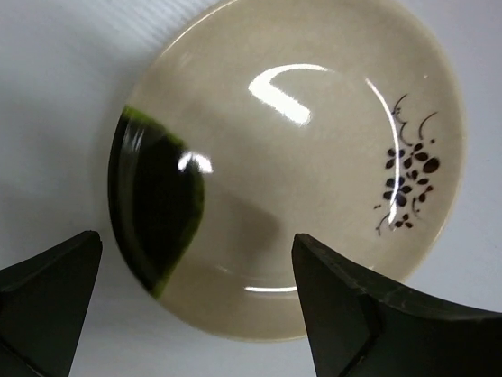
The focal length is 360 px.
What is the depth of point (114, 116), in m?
0.14
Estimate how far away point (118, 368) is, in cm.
18.0
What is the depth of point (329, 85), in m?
0.14
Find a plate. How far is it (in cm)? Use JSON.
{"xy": [300, 111], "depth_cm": 14.8}
